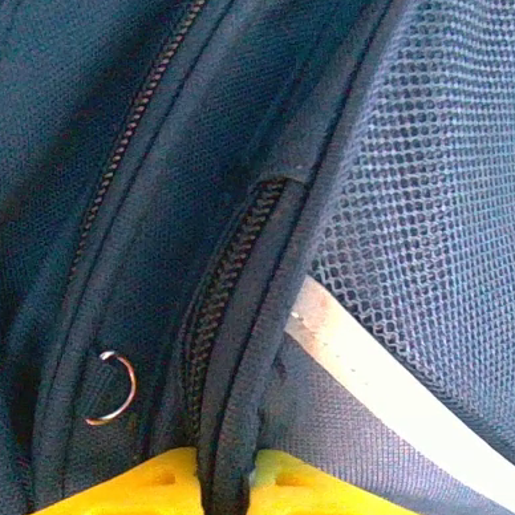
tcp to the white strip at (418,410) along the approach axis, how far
1.0 centimetres more.
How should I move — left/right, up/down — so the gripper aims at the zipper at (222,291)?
Jog 0.1 centimetres left and 3.5 centimetres up.
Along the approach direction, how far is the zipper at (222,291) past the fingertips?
0.6 centimetres forward.
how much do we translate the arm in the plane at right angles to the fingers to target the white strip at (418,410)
3.7 centimetres right and 0.8 centimetres up, then it's aligned.
